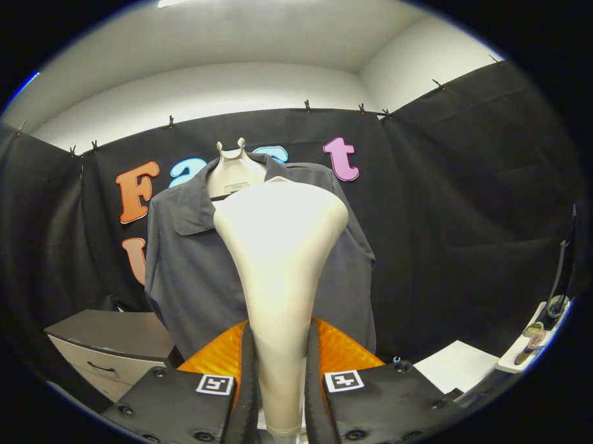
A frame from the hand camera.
(1) depth of point (345, 162)
In centimetres, please. No need to be exact. Digits only.
Solution: 115
(2) Which one is more in the foreground, point (102, 245) or point (172, 260)?
Solution: point (172, 260)
(3) Nearer to camera: point (219, 92), or point (140, 344)?
Solution: point (140, 344)
